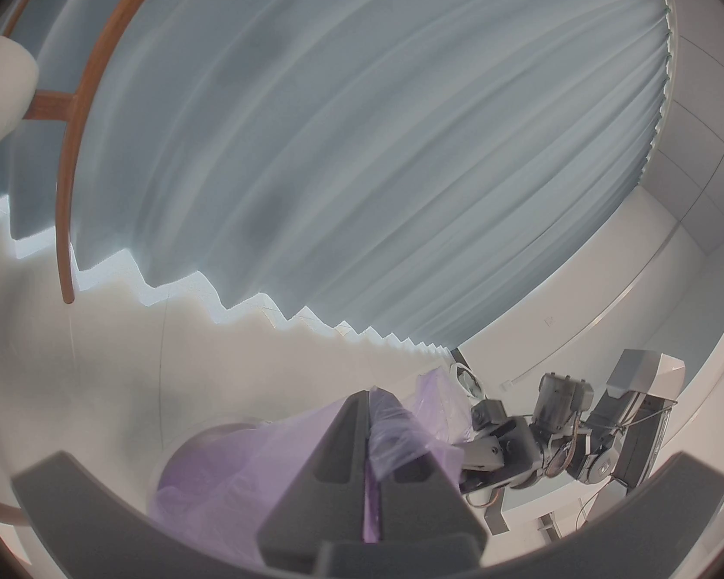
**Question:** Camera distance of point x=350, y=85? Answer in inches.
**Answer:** approx. 11.9 inches

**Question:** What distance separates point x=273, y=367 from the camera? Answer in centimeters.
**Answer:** approx. 58.6 centimeters

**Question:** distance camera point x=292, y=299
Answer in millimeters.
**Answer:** approx. 673 millimeters

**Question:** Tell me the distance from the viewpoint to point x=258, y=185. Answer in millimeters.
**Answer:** approx. 400 millimeters

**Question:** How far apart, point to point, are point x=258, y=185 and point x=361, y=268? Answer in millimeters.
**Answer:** approx. 403 millimeters

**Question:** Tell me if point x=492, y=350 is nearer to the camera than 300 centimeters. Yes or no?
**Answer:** yes

